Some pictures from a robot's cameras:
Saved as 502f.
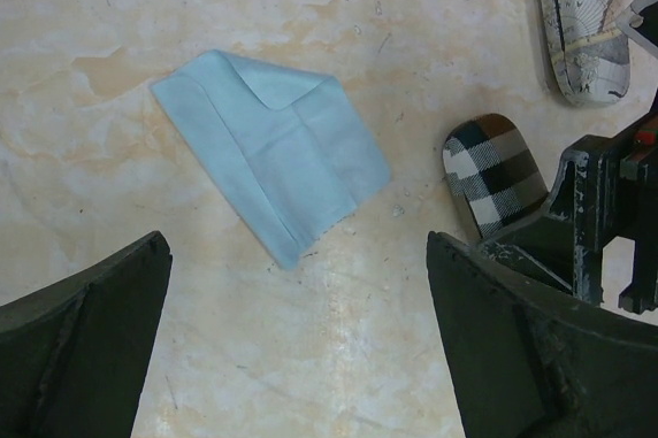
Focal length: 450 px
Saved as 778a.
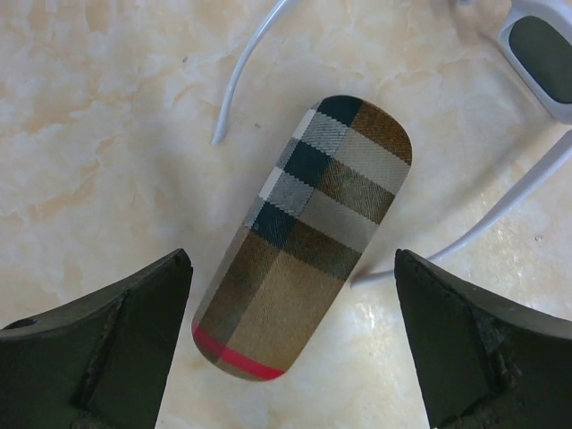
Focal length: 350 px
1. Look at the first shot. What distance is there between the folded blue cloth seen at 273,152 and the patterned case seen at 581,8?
roughly 0.257 meters
